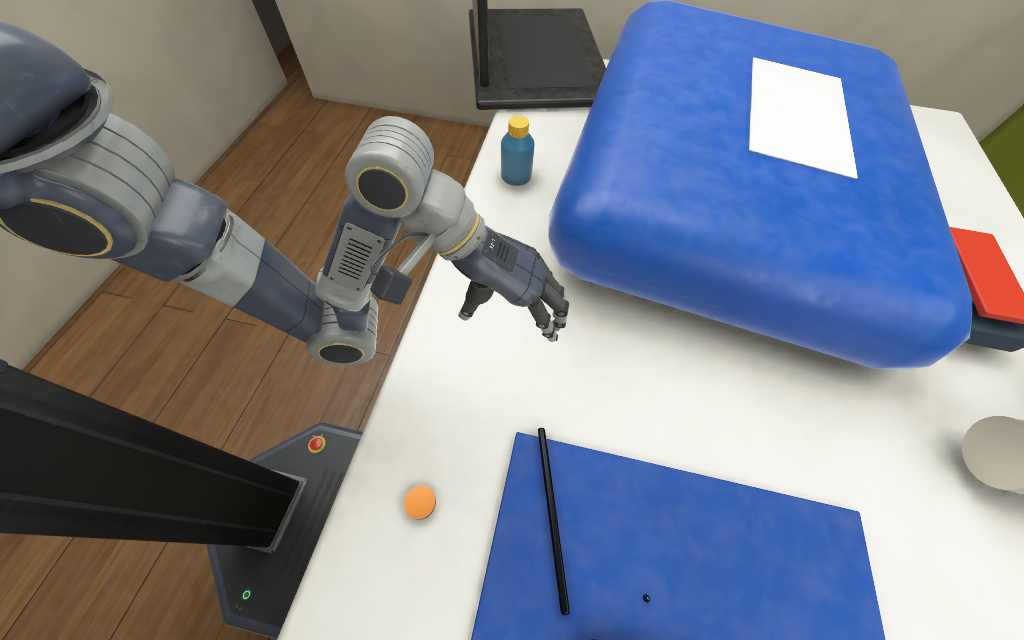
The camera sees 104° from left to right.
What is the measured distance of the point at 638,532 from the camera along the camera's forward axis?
61.4cm

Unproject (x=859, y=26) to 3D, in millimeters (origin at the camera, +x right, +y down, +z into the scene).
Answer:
(1379, -1164, 1598)

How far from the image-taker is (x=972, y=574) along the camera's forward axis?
609 mm

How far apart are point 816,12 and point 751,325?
168.9 cm

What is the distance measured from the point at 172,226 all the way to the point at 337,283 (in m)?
0.150

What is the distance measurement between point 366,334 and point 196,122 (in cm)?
217.3

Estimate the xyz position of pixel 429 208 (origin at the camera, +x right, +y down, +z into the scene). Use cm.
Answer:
(-7.5, -10.1, 36.4)

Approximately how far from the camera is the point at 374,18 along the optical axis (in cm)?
197.1

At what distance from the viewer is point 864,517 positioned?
64.5 centimetres

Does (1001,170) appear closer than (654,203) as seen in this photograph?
No

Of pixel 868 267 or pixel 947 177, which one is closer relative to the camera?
pixel 868 267

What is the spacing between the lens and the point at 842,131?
2.679ft

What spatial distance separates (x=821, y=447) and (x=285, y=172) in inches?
94.86

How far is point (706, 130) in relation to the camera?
0.792 metres

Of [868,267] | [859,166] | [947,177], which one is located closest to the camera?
[868,267]

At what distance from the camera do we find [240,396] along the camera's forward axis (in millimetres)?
1470

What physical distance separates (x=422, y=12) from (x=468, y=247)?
6.800 ft

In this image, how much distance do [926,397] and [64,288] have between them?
2667 mm

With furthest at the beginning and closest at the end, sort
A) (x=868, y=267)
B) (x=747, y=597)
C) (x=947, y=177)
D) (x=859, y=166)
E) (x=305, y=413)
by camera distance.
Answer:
(x=305, y=413), (x=947, y=177), (x=859, y=166), (x=868, y=267), (x=747, y=597)

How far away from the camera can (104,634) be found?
43.85 inches

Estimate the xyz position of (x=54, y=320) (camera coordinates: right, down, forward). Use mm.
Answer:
(-1774, 2, 1562)

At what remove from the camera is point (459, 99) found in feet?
7.311
